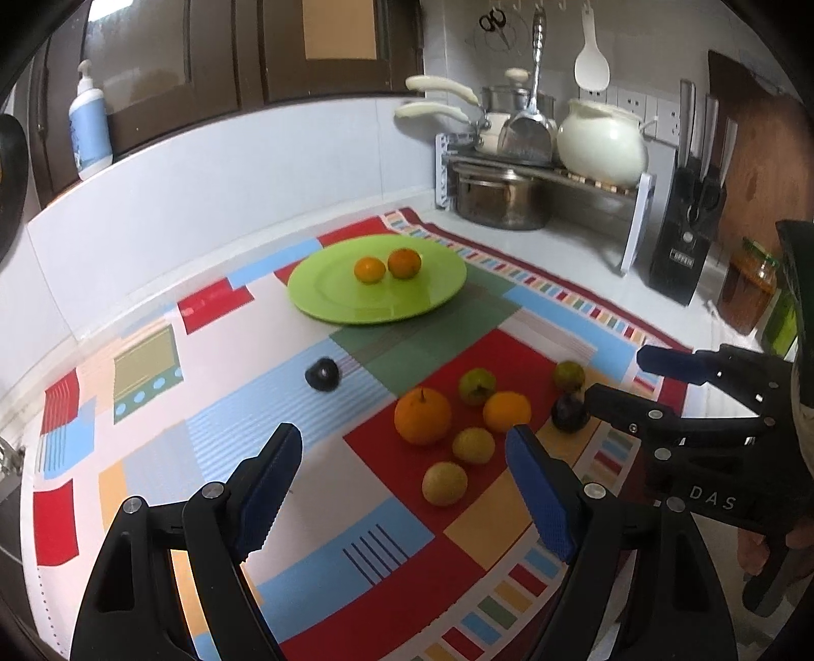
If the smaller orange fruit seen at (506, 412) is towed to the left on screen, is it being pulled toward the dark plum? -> yes
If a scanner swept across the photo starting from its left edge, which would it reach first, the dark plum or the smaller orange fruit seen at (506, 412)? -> the dark plum
